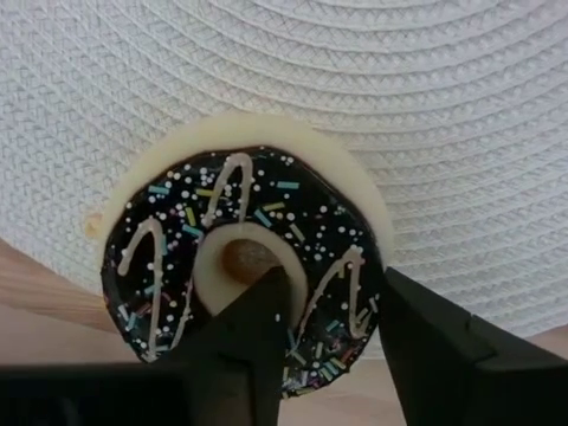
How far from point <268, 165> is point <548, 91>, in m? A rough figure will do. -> 0.08 m.
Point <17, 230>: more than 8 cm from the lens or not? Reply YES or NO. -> YES.
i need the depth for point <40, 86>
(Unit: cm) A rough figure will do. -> 11 cm.
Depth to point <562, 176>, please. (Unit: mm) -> 111 mm.
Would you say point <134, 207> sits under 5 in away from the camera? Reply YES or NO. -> YES.
